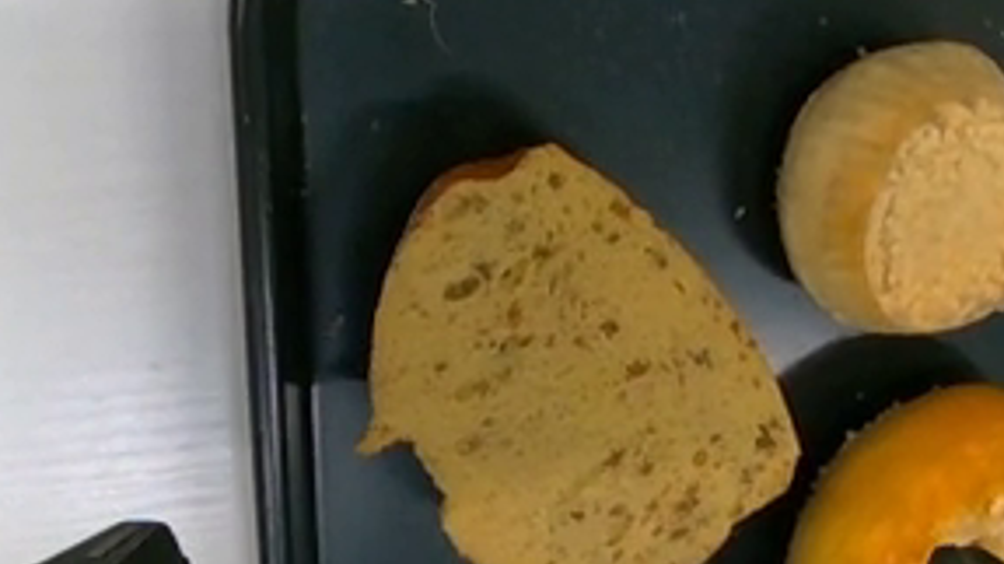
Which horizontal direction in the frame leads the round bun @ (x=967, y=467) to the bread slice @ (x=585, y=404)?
left
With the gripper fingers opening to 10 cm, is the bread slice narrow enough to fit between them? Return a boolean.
true
